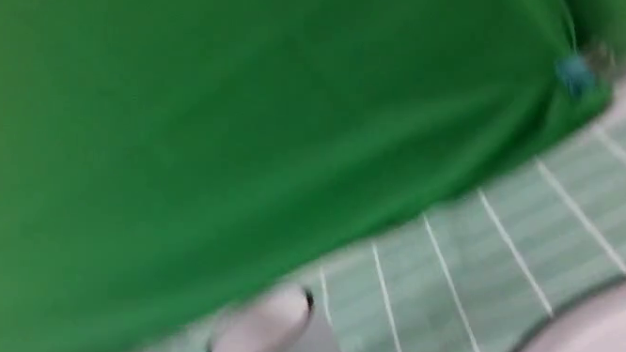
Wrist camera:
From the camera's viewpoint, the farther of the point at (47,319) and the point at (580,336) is the point at (47,319).
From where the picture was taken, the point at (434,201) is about 0.69 m away.
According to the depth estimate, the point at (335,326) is 0.62 m from the camera.
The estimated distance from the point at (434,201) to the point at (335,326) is 0.14 m.
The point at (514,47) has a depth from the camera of 0.65 m.
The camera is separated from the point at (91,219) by 0.69 m.
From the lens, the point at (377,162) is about 0.67 m away.
